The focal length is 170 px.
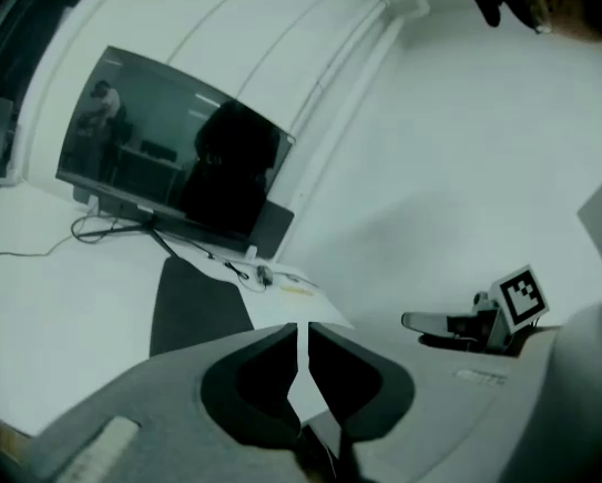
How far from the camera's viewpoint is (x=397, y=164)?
693mm

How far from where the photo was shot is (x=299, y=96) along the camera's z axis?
54.4cm

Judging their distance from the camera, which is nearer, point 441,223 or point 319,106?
point 441,223

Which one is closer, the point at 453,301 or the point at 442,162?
the point at 453,301

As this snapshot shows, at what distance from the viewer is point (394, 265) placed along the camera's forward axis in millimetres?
620

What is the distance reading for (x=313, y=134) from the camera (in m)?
0.723

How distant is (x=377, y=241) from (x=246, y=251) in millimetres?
563

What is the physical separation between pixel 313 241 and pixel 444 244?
655mm

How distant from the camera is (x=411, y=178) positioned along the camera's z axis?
2.072ft

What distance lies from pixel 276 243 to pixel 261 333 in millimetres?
645

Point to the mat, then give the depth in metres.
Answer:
(192,304), 0.310 metres

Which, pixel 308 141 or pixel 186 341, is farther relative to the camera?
pixel 308 141

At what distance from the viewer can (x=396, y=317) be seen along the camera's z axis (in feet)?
1.844

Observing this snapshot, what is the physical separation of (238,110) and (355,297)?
31.59 inches

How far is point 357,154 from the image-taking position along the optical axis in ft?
2.877

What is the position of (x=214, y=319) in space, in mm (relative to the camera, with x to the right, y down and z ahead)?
(-184, 165, 317)

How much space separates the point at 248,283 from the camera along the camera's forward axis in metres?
0.525

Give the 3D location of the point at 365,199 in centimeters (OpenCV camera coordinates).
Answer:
(31.9, -21.1, 78.8)
